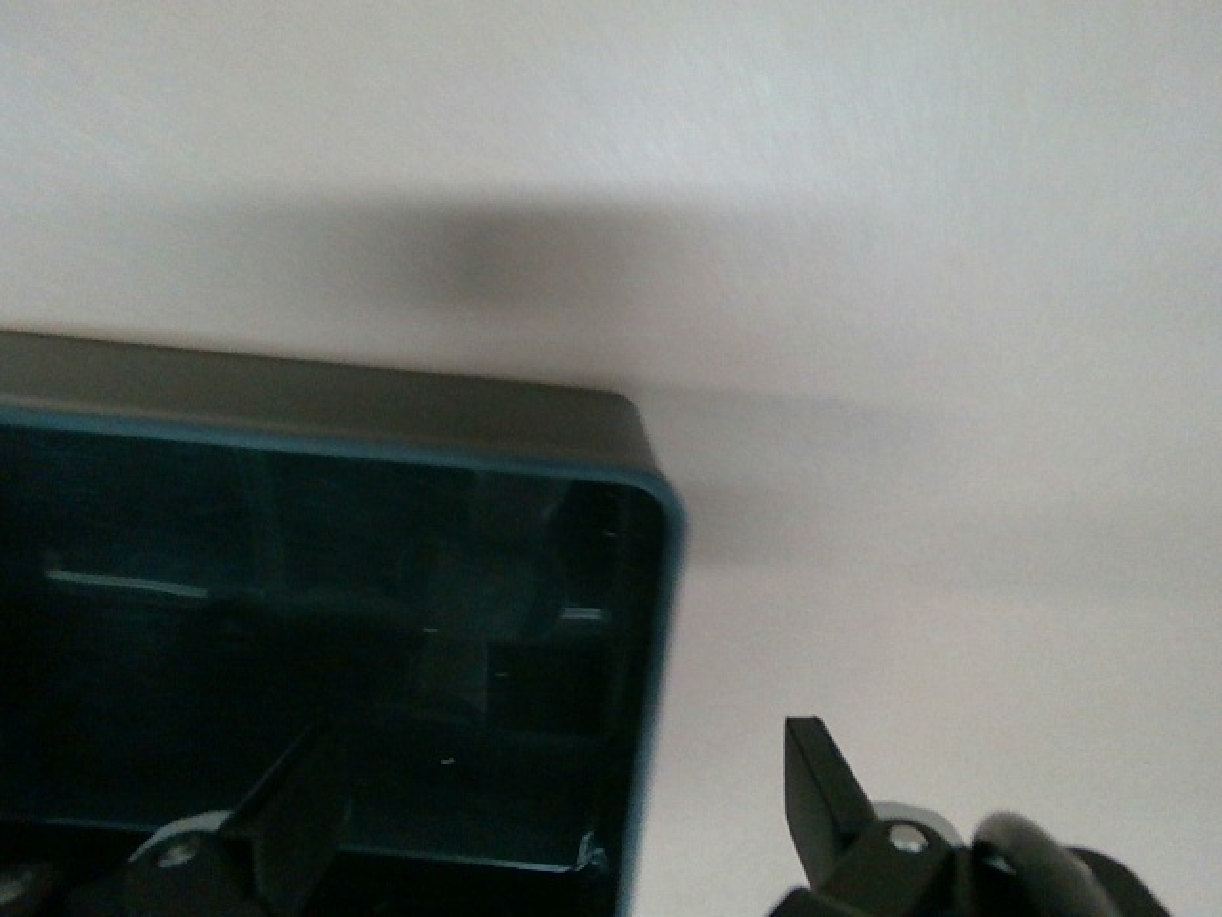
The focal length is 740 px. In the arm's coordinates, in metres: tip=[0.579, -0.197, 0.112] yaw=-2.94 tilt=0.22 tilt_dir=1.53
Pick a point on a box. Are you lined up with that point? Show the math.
Box: at (392, 619)
Going straight down, the gripper lands at: (599, 522)
Gap right in the picture ≈ -0.078 m
Gap up in the picture ≈ -0.036 m
Picture right, in the arm's axes = (cos(yaw), sin(yaw)) = (cos(-2.94), sin(-2.94)) = (-0.980, -0.200)
Picture up, in the arm's axes = (-sin(yaw), cos(yaw)) = (0.200, -0.980)
Move = gap right · picture right + gap up · picture up = -0.078 · (-0.980, -0.200) + (-0.036) · (0.200, -0.980) = (0.069, 0.051) m
Goal = tip + move = (0.579, -0.197) + (0.069, 0.051) = (0.648, -0.146) m
Distance to move = √(0.069² + 0.051²) = 0.086 m
Lined up (within 0.02 m)? 0.086 ≥ 0.02, so no
